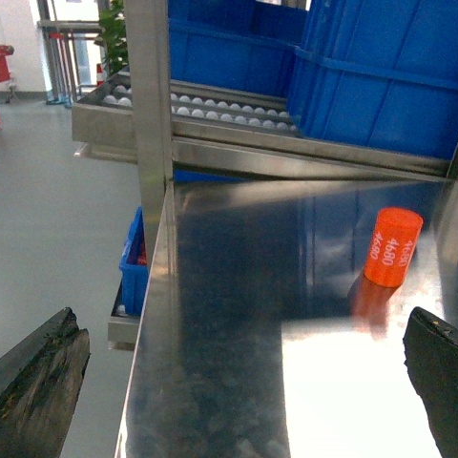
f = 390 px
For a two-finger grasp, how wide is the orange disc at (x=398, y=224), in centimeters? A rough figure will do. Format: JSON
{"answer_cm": 5}
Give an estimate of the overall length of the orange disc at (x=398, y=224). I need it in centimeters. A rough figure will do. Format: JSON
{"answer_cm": 9}
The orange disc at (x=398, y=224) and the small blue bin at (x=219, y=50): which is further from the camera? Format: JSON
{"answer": "small blue bin"}
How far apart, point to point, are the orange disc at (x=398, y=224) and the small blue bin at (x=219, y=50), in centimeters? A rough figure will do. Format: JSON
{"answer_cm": 93}
